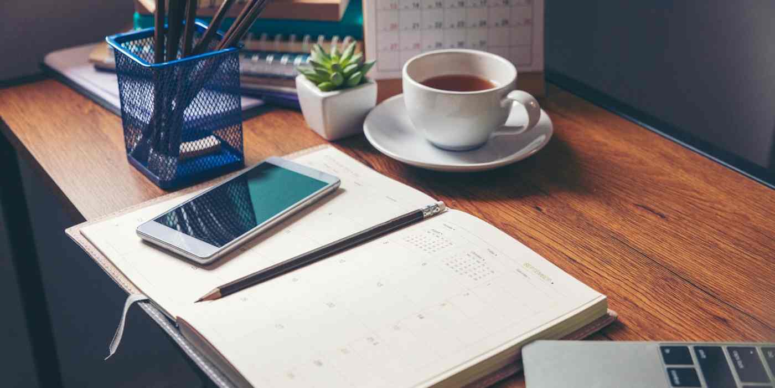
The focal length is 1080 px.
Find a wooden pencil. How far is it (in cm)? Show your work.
Location: (324, 250)
Opposite edges: (199, 300), (445, 207)
Size in pixels = sqrt((445 - 199)**2 + (300 - 207)**2) = 263 px
Physical size ~ 15.7 cm
Depth = focal length * physical size / size in pixels = 1080 * 15.7 / 263 = 64.5 cm
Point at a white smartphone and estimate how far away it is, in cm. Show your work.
Location: (238, 209)
Opposite edges: (148, 241), (334, 176)
Size in pixels = sqrt((334 - 148)**2 + (241 - 176)**2) = 197 px
Physical size ~ 12.5 cm
Depth = focal length * physical size / size in pixels = 1080 * 12.5 / 197 = 68.5 cm
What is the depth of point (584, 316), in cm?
60.3
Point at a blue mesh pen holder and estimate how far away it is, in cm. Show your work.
Location: (178, 111)
Opposite edges: (139, 30), (211, 176)
Size in pixels = sqrt((211 - 139)**2 + (176 - 30)**2) = 163 px
Physical size ~ 11.0 cm
Depth = focal length * physical size / size in pixels = 1080 * 11.0 / 163 = 72.9 cm
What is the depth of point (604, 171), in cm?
76.0
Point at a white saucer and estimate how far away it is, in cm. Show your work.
Location: (430, 157)
Opposite edges: (363, 132), (542, 147)
Size in pixels = sqrt((542 - 363)**2 + (147 - 132)**2) = 180 px
Physical size ~ 12.8 cm
Depth = focal length * physical size / size in pixels = 1080 * 12.8 / 180 = 76.8 cm
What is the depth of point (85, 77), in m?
0.899
